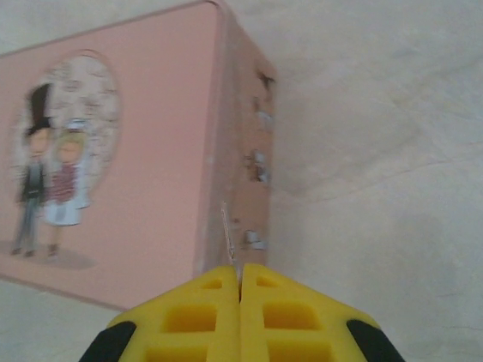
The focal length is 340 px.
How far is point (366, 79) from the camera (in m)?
0.227
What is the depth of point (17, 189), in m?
0.239
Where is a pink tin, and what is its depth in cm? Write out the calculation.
Location: (120, 134)
Edge pixels: (111, 306), (124, 21)
Size in pixels = √((124 − 111)² + (306 − 21)²) = 285 px
Real size ≈ 17.4 cm
Depth = focal length × real size ÷ size in pixels = 340 × 17.4 ÷ 285 = 20.8 cm
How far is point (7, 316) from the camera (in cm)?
34.7
